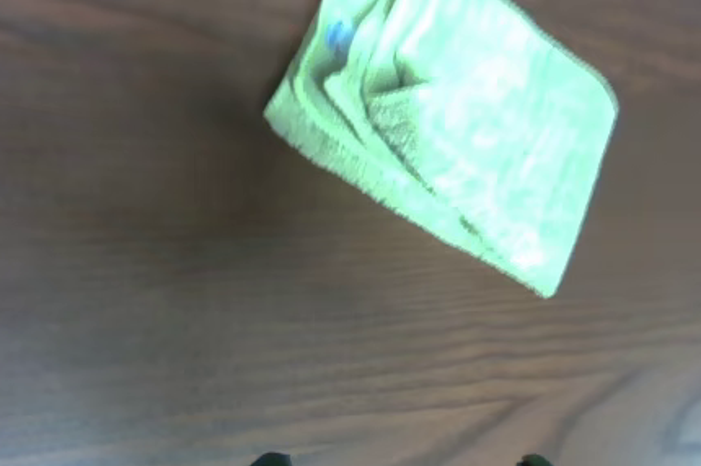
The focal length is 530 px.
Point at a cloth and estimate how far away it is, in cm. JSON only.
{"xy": [467, 162], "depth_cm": 24.1}
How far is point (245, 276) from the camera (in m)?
0.225
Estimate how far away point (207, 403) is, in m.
0.213
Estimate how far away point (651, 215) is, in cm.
33.1
